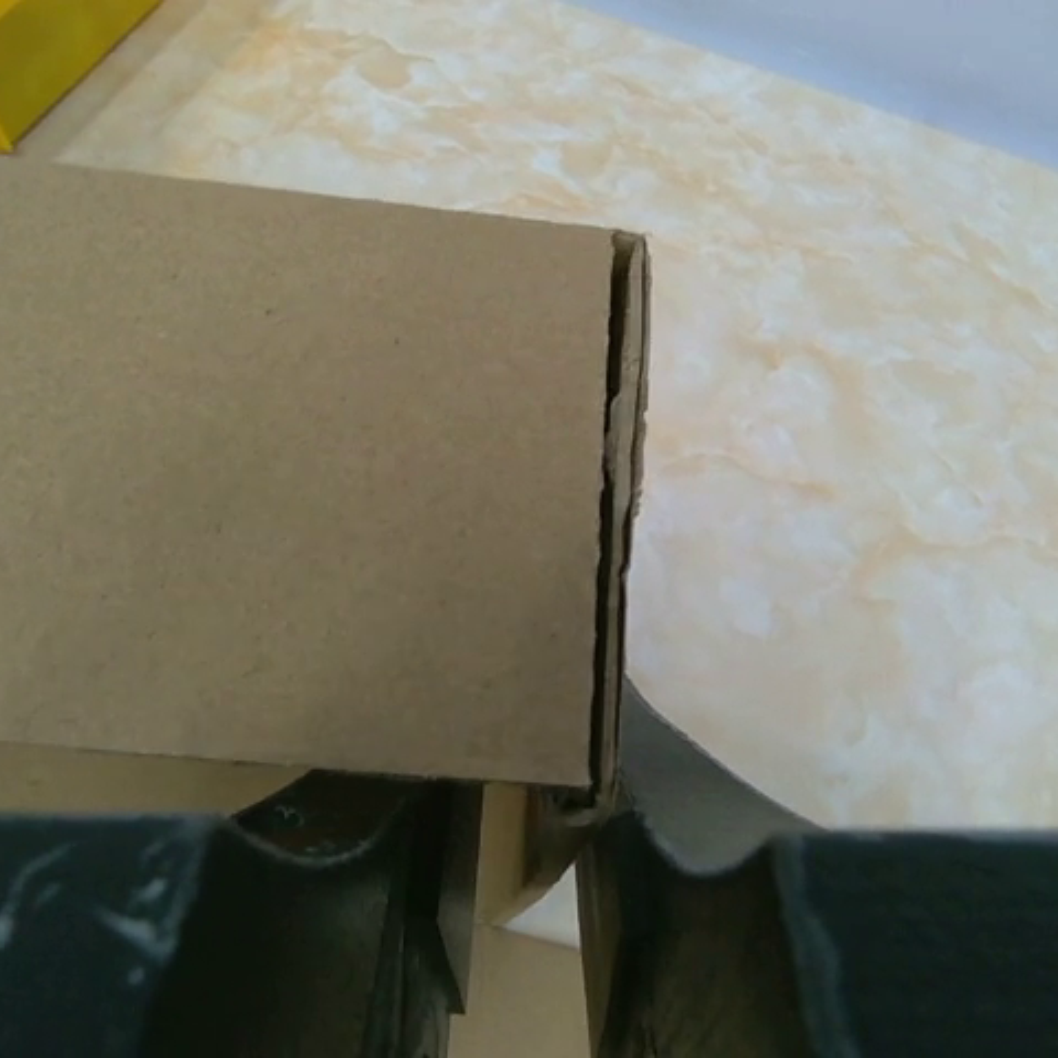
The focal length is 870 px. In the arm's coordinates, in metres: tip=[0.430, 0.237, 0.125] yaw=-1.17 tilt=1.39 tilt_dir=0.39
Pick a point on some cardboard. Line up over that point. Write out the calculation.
Cardboard: at (254, 474)
Where the gripper would land: (529, 653)
Error right in the image ≈ -0.030 m
Error up in the image ≈ -0.011 m, ignoring height (the point only appears above the landing spot because of the viewpoint)
Image right, in the arm's axes = (cos(yaw), sin(yaw)) = (cos(-1.17), sin(-1.17)) = (0.390, -0.921)
Image up, in the arm's axes = (-sin(yaw), cos(yaw)) = (0.921, 0.390)
Move = error right × image right + error up × image up = -0.030 × (0.390, -0.921) + (-0.011) × (0.921, 0.390) = (-0.022, 0.023) m
New position = tip + move = (0.430, 0.237) + (-0.022, 0.023) = (0.408, 0.260) m
Distance to move = √((-0.022)² + 0.023²) = 0.032 m
Lined up to begin with (within 0.02 m)? 0.032 ≥ 0.02, so no
